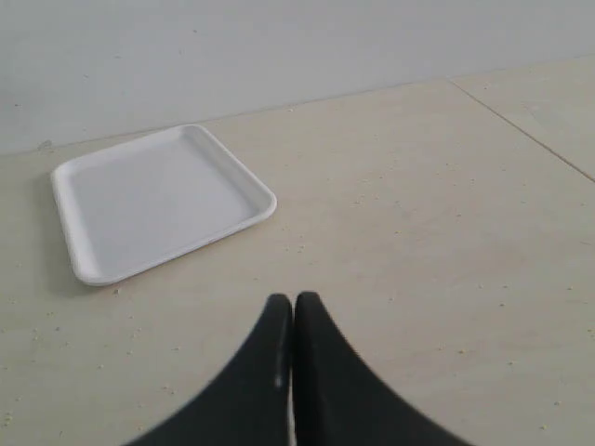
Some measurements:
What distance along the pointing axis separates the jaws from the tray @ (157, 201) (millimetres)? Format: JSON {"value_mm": 372}
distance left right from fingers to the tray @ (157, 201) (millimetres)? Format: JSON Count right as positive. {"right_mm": -147}
